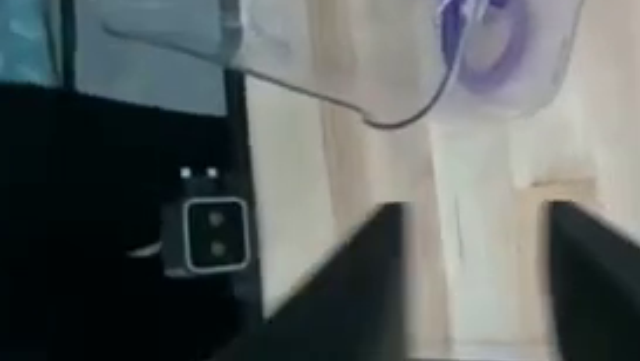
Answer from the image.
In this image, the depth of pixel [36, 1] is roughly 2567 millimetres.
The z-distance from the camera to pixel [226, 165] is 501 millimetres.
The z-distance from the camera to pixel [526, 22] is 362 millimetres.
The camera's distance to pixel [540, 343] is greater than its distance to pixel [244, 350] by 291 millimetres.
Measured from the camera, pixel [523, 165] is 364 millimetres away.
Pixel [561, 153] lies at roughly 350 millimetres from the camera.
